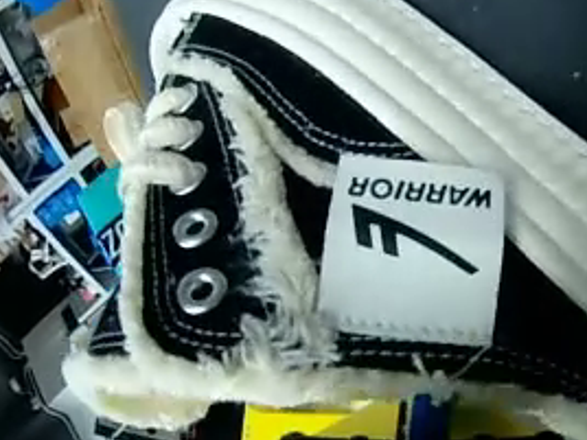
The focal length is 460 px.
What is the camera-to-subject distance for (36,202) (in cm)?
289.4

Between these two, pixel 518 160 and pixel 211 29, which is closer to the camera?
pixel 518 160

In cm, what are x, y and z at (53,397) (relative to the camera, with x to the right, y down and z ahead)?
(-221.3, 150.7, 346.9)

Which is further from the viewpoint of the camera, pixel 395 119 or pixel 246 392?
pixel 395 119

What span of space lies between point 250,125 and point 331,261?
4.7cm

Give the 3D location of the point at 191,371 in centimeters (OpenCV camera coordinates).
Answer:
(-2.0, 2.7, 8.1)

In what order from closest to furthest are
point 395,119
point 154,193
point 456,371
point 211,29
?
point 456,371, point 395,119, point 154,193, point 211,29

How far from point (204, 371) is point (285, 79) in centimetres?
7.6

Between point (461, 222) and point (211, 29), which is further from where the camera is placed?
point (211, 29)

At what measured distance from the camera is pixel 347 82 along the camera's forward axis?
4.29 inches

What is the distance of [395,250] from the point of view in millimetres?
85

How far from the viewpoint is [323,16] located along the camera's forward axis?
0.386 ft

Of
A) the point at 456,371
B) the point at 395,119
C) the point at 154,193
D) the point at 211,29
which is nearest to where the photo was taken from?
the point at 456,371

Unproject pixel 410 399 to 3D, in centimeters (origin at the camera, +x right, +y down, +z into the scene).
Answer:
(2.0, 3.4, 7.9)

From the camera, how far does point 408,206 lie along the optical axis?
87 mm

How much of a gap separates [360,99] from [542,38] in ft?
0.148

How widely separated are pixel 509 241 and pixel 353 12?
7.5 cm

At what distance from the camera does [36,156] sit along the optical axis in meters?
2.808

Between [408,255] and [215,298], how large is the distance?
0.040m

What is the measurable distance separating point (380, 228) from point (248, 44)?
0.075 meters

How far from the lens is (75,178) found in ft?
9.850

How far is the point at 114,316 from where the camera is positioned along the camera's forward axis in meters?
0.101

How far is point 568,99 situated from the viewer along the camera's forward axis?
0.293ft
